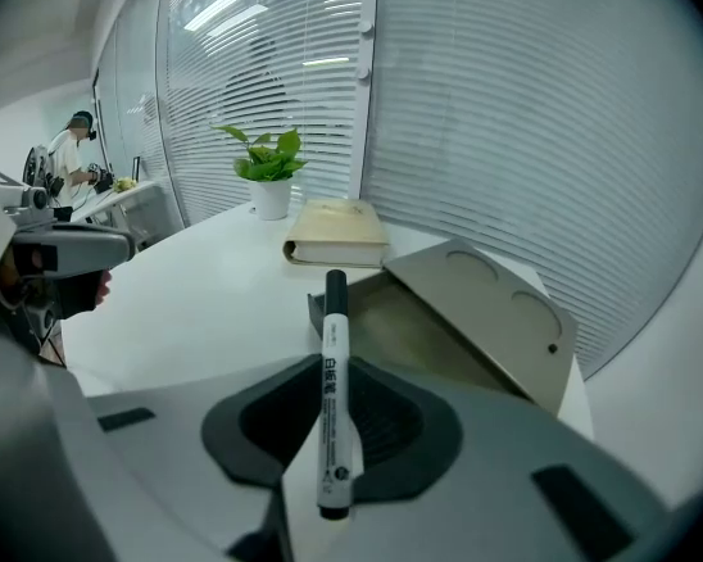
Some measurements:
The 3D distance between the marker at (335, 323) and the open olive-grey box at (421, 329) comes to 13.7 cm.
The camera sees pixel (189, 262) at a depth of 27.8 cm.
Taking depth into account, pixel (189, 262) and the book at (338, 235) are 26.8 cm apart.
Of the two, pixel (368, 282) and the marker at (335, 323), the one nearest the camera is the marker at (335, 323).
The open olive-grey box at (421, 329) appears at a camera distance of 22.1 cm.
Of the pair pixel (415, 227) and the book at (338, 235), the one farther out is pixel (415, 227).
